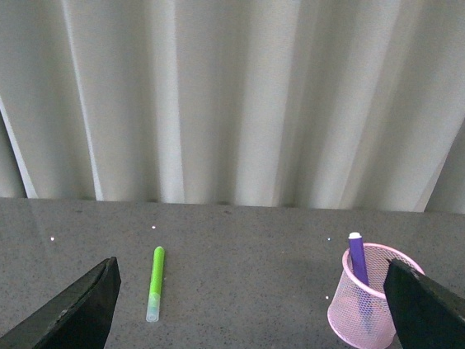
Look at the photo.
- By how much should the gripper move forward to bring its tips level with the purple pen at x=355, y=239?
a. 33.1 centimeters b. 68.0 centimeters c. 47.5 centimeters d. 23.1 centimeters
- d
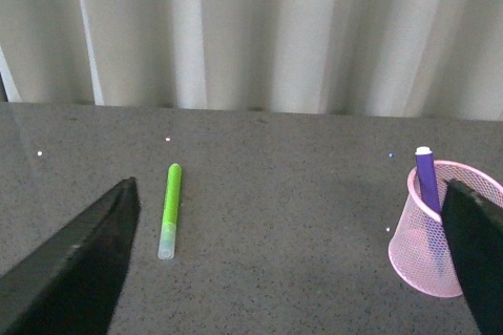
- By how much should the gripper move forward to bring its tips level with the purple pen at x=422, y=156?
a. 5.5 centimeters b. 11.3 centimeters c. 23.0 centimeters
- c
